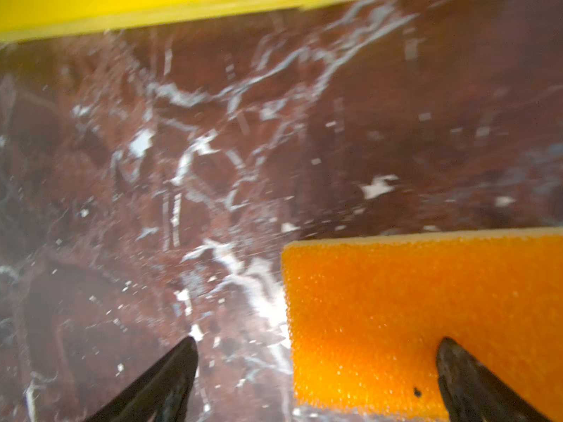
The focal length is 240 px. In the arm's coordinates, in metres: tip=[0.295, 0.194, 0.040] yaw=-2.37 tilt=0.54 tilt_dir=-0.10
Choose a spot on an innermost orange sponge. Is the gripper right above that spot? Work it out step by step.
Innermost orange sponge: at (508, 291)
Where the gripper would land: (318, 337)
Offset right in the picture ≈ 0.069 m
Offset up in the picture ≈ 0.025 m
Picture right, in the arm's axes = (cos(yaw), sin(yaw)) = (cos(-2.37), sin(-2.37)) = (-0.717, -0.697)
Picture up, in the arm's axes = (-sin(yaw), cos(yaw)) = (0.697, -0.717)
Move = offset right * picture right + offset up * picture up = 0.069 * (-0.717, -0.697) + 0.025 * (0.697, -0.717) = (-0.032, -0.066) m
Target = tip + move = (0.295, 0.194) + (-0.032, -0.066) = (0.263, 0.128) m
Distance to move = sqrt((-0.032)^2 + (-0.066)^2) = 0.073 m
Lined up (within 0.02 m)? 0.073 >= 0.02, so no
